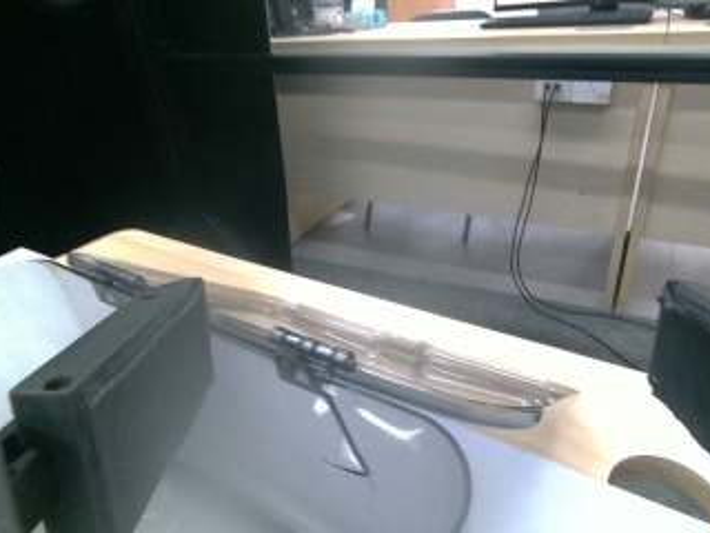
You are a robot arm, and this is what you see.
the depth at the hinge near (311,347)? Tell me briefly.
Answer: Looks like 14.9 centimetres.
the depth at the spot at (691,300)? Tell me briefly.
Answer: Looks like 7.3 centimetres.
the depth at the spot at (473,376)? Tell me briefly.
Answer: Looks like 29.6 centimetres.
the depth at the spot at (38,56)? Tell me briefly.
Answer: Looks like 112.9 centimetres.
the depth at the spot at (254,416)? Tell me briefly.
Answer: Looks like 19.6 centimetres.
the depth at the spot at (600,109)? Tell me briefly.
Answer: Looks like 109.9 centimetres.
